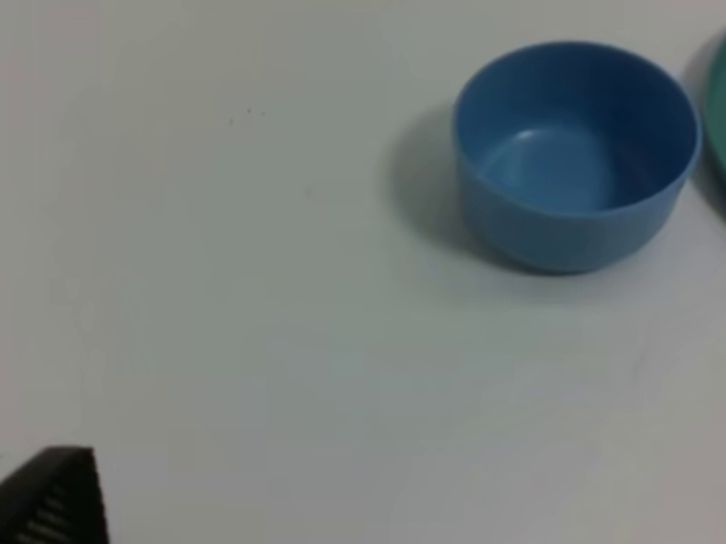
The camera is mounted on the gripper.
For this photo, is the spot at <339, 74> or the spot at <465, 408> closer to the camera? the spot at <465, 408>
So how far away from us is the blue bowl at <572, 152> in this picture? 477 mm
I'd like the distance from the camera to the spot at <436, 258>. 446 mm
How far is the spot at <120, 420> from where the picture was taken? 399 mm
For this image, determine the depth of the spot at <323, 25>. 561 mm
